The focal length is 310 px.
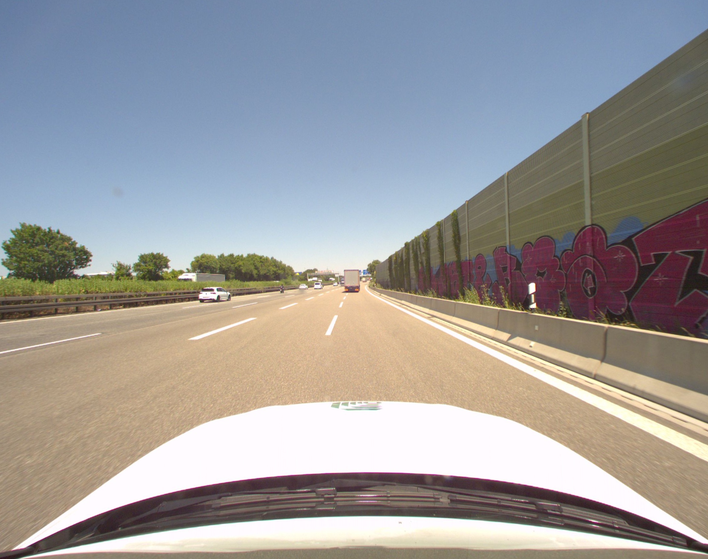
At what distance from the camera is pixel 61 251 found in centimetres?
4038

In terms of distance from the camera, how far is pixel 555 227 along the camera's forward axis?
8.93 m

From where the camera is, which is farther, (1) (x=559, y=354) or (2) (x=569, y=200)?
(2) (x=569, y=200)

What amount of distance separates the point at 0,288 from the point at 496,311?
22.0 metres

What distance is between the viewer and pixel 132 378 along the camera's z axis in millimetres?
5183

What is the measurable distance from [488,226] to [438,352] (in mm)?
8340

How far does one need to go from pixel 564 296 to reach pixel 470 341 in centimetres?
306

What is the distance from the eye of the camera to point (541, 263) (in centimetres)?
968

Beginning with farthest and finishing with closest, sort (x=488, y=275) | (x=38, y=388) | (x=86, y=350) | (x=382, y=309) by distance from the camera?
(x=382, y=309), (x=488, y=275), (x=86, y=350), (x=38, y=388)

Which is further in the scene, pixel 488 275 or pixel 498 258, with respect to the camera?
pixel 488 275

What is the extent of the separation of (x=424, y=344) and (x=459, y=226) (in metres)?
10.9

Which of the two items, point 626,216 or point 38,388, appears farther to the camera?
point 626,216

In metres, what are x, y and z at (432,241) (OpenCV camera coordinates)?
(5.69, -2.68, 22.51)

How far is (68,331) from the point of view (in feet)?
36.5

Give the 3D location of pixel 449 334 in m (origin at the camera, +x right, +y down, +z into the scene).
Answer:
(2.82, 1.63, 9.21)

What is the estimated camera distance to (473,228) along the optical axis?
14.9 metres

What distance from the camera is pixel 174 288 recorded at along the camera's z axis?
30.3m

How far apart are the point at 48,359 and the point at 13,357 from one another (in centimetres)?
89

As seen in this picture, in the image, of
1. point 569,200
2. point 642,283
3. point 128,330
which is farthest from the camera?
point 128,330

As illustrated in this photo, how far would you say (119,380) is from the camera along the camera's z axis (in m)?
5.19

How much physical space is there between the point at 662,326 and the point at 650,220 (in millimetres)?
2040

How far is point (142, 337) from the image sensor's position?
31.9 feet

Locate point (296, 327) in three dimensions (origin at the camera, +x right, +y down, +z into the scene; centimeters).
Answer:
(-216, 177, 1163)
